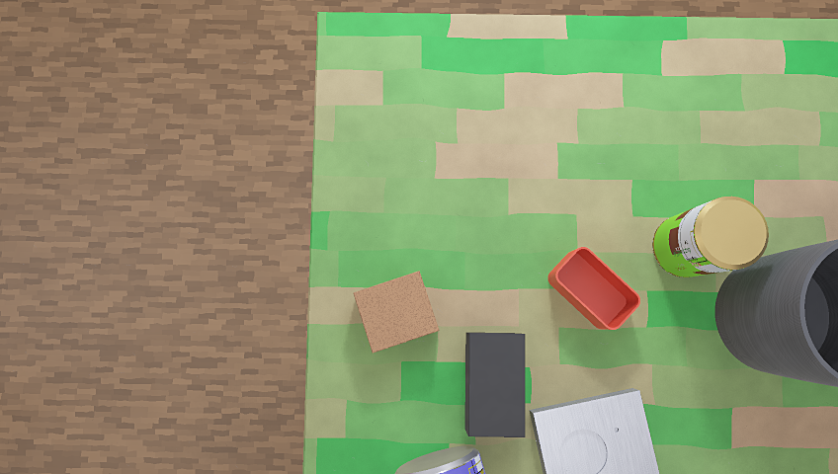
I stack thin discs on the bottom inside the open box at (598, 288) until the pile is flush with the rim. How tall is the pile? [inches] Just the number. 1.6
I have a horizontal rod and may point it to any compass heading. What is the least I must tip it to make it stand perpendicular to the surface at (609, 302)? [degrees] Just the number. 90
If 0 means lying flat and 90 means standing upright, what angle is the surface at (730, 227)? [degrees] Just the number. 0
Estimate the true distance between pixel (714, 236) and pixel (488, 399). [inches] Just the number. 10.1
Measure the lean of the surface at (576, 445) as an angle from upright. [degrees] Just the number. 90
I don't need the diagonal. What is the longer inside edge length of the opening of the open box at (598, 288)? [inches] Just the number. 3.1
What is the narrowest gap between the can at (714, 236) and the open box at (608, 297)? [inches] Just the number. 1.9
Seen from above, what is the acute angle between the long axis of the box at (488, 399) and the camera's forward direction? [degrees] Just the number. 0
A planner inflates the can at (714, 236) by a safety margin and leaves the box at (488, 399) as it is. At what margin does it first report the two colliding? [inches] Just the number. 6.5
